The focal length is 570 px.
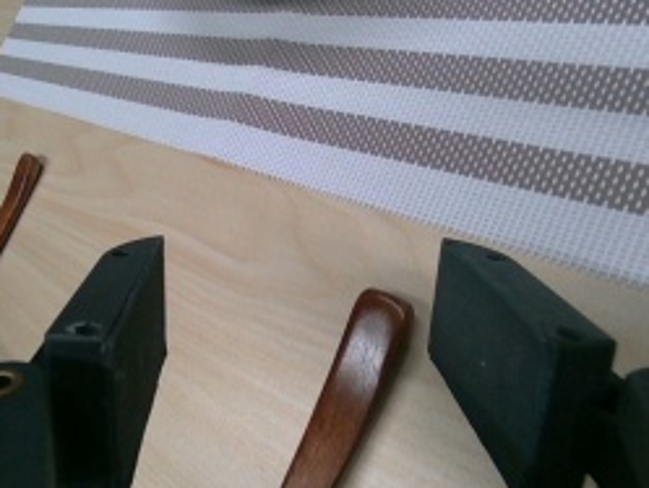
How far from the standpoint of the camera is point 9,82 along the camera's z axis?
1.010 feet

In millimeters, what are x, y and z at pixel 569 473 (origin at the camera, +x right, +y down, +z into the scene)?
(31, 30, 79)

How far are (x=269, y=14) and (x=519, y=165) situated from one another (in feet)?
0.38

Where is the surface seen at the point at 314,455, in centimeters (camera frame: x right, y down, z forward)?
(-0.3, 5.2, 14.0)

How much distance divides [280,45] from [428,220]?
3.59 inches

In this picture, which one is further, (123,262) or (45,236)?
(45,236)

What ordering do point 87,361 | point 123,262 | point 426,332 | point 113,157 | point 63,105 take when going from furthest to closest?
point 63,105 > point 113,157 > point 426,332 > point 123,262 > point 87,361

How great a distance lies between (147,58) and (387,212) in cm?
14.7

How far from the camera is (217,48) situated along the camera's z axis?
0.724 feet

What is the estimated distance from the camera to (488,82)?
0.16m

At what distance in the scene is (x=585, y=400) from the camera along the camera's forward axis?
0.07 metres

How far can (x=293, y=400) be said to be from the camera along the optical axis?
0.511ft

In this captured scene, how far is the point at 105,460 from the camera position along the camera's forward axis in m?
0.07

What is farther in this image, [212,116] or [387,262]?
[212,116]

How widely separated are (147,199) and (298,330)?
0.293ft

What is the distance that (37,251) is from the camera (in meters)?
0.24

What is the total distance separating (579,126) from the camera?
14.3cm

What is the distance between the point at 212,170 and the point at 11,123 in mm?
165

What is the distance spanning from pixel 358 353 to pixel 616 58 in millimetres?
93

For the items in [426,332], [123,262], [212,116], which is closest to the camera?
[123,262]

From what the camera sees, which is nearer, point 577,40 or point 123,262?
point 123,262

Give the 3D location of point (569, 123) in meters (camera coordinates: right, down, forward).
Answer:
(0.058, -0.029, 0.144)

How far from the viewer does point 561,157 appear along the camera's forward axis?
0.14m
